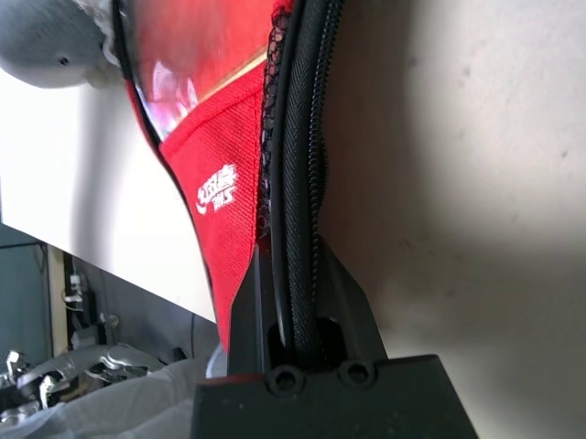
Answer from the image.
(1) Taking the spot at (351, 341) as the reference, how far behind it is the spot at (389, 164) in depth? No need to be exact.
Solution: 8 centimeters
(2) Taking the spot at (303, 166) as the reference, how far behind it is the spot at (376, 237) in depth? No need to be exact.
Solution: 8 centimeters
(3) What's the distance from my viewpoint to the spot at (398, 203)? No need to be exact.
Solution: 16 centimeters
